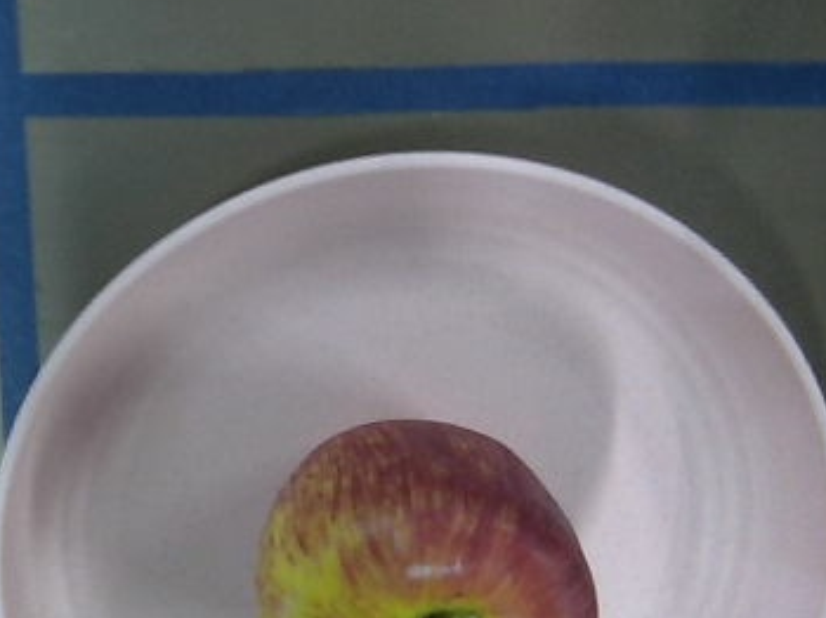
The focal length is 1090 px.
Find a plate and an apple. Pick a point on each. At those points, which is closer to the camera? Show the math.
Plate: at (508, 298), depth: about 25.7 cm
Apple: at (428, 609), depth: about 20.8 cm
Depths: 20.8 < 25.7
Answer: apple
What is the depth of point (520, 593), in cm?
20.7
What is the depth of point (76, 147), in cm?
25.3
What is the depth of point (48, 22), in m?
0.24
